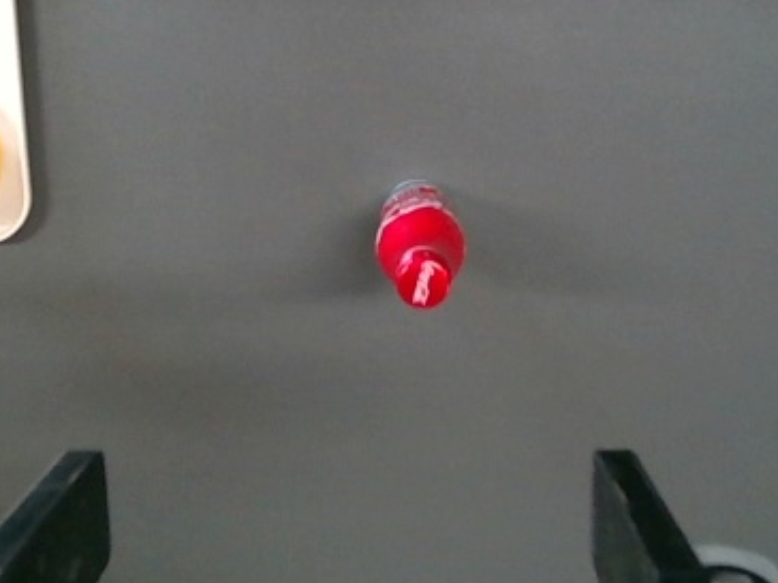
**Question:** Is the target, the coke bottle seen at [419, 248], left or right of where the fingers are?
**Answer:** I'm going with right.

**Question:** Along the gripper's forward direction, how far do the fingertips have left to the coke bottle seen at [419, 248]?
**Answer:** Around 261 millimeters to go.

